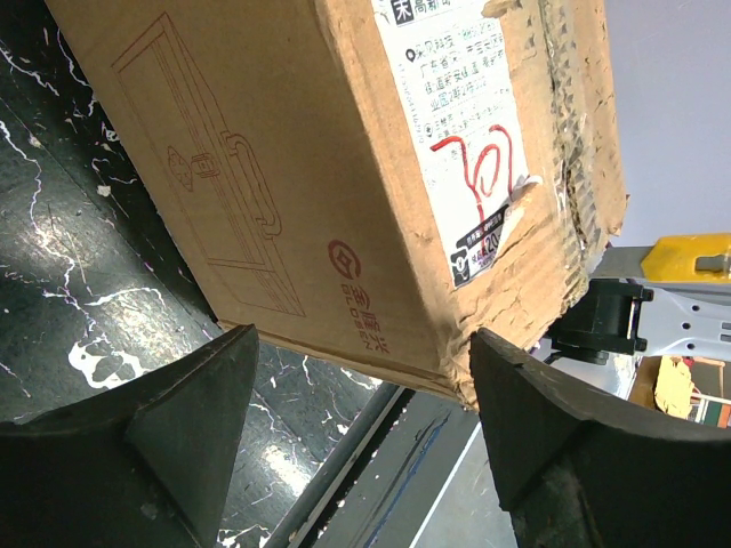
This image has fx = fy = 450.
Question: The spot at column 497, row 467 — depth?
Options: 5 inches | 2 inches
Answer: 5 inches

Question: How far away from the viewer does the spot at column 282, row 48 sit?
Options: 3 inches | 7 inches | 4 inches
Answer: 4 inches

Question: Quick one: depth of the spot at column 241, row 273?
Options: 8 inches | 11 inches | 6 inches | 4 inches
Answer: 8 inches

Question: For this photo, is the spot at column 554, row 279 or the spot at column 38, row 425 closer to the camera?
Options: the spot at column 38, row 425 | the spot at column 554, row 279
Answer: the spot at column 38, row 425

